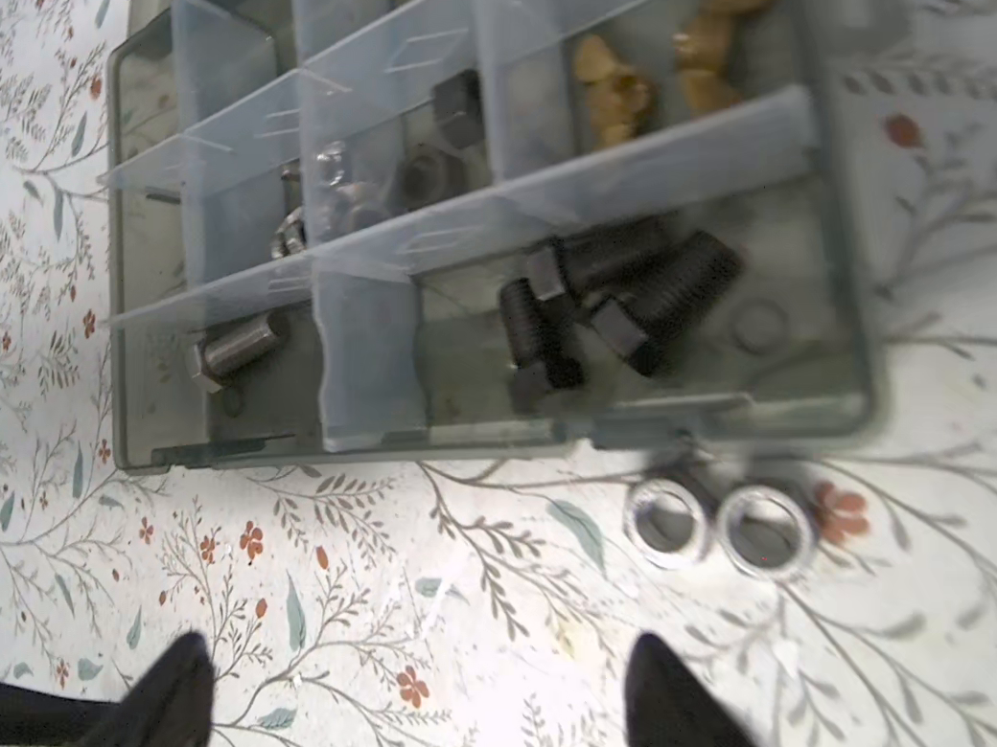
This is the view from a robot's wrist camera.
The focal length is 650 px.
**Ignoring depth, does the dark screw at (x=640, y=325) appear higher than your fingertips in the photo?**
yes

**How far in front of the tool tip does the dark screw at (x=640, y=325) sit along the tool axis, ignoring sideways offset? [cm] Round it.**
10 centimetres

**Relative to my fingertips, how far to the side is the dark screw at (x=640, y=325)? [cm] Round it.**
7 centimetres to the right

